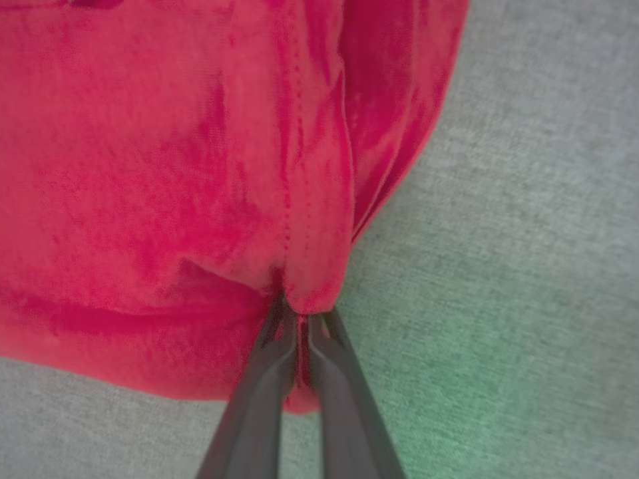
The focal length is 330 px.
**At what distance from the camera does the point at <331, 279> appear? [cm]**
Estimated at 8.7 cm.

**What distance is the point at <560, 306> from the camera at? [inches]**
3.6 in, roughly.

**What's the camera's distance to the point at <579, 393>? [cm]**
Its depth is about 9.3 cm.

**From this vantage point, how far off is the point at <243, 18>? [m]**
The camera is 0.081 m from the point at <243, 18>.

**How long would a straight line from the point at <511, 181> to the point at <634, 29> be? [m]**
roughly 0.050 m

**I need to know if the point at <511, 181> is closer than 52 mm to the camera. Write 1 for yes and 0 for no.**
0

